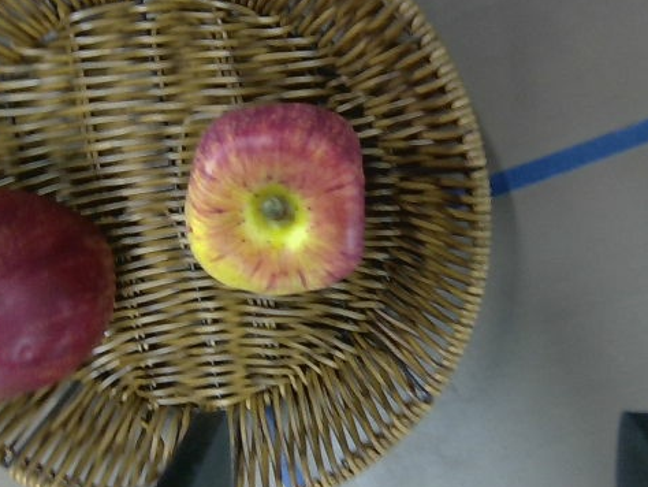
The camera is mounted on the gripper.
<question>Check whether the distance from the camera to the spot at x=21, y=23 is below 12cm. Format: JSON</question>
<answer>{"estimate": false}</answer>
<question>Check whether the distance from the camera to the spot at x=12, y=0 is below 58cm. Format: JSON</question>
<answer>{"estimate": true}</answer>
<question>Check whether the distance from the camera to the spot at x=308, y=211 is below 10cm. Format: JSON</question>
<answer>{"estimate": false}</answer>
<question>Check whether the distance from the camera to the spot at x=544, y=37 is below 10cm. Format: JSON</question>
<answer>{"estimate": false}</answer>
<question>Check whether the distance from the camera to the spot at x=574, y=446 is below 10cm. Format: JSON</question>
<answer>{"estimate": false}</answer>
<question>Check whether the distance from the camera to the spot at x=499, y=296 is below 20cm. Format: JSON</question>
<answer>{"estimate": false}</answer>
